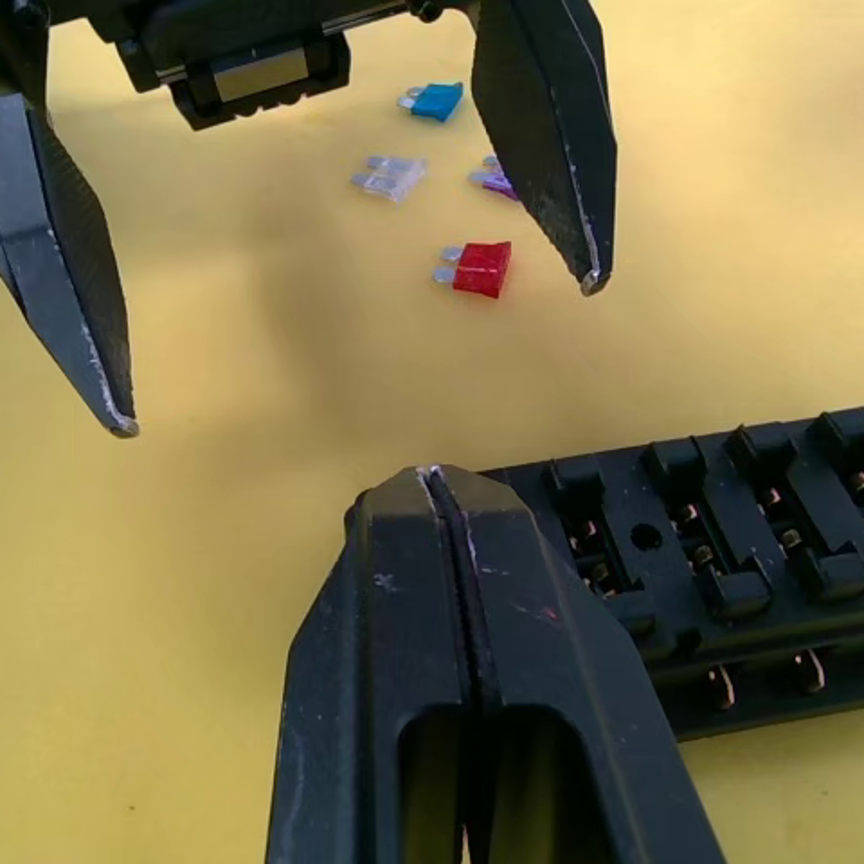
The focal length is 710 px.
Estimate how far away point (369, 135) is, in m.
0.233
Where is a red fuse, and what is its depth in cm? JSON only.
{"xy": [481, 261], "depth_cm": 18.8}
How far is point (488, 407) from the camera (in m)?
0.172
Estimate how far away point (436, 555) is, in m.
0.070
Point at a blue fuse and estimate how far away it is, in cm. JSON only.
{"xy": [432, 99], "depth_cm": 23.7}
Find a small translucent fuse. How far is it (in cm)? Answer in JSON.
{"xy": [393, 175], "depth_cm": 22.2}
